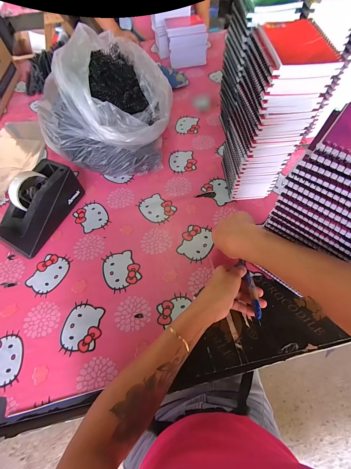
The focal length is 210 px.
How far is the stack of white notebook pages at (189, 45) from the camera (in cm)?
78.8
